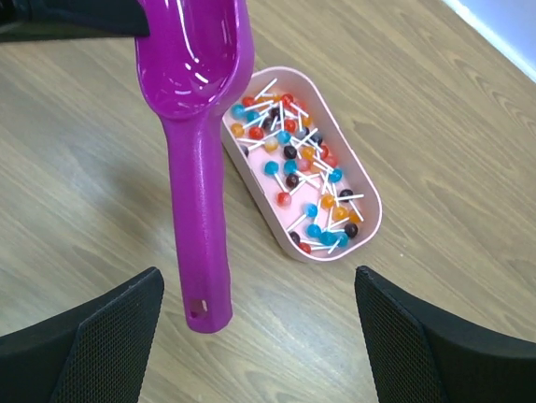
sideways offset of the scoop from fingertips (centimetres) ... left by 3.2
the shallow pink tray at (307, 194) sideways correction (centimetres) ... right by 4.5
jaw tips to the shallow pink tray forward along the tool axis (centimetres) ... 18.6
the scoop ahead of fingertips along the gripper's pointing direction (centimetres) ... 10.7
